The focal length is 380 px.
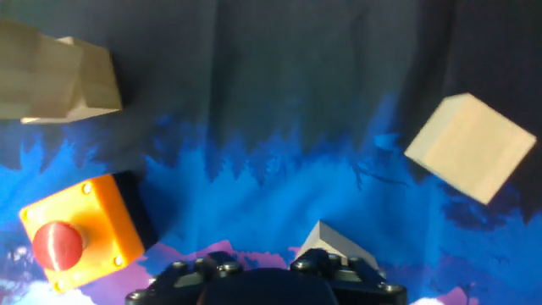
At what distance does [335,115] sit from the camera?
0.347 meters

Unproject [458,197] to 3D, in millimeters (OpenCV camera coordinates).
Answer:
(164, 44, 342)

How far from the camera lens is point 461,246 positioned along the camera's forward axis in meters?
0.344

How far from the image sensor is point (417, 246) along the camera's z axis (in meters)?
0.348

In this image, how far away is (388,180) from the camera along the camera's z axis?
1.135 feet

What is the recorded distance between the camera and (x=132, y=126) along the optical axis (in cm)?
36.9

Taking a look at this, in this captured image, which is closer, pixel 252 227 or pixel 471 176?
pixel 471 176

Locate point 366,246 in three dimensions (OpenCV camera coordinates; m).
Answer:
(0.085, 0.089, 0.352)

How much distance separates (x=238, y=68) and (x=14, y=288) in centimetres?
32.5

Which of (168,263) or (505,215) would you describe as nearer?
(505,215)

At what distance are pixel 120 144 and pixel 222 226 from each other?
0.126 meters

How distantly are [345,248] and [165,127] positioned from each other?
0.653 ft

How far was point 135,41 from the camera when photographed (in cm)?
36.3

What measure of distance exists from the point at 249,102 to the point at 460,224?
21.9 centimetres

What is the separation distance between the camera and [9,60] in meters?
0.223

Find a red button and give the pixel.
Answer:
(76,233)

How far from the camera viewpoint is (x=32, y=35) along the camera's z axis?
9.36 inches

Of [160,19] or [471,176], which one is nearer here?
[471,176]
